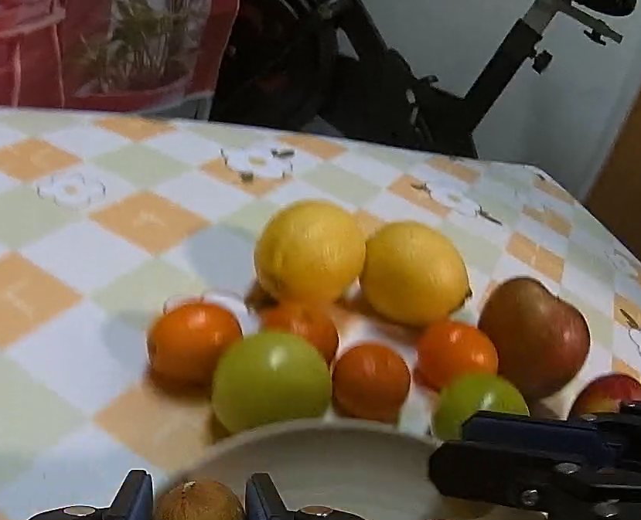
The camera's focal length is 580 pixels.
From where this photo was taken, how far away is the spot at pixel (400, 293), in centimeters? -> about 31.2 cm
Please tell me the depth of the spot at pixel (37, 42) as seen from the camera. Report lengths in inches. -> about 33.7 in
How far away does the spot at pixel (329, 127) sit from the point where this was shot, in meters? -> about 1.491 m
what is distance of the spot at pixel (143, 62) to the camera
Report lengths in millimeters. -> about 1122 mm
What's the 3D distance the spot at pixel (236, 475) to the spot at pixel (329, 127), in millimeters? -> about 1366 mm
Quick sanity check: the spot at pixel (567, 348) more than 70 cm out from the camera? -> nope
